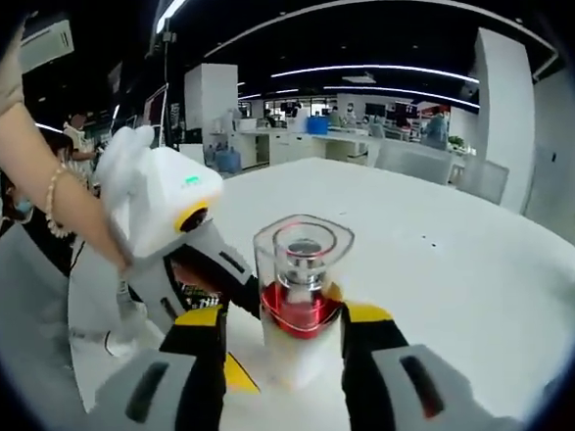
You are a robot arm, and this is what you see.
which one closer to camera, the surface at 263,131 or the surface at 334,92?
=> The surface at 263,131.
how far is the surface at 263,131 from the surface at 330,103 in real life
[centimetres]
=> 308 cm.
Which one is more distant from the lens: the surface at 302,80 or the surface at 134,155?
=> The surface at 302,80.
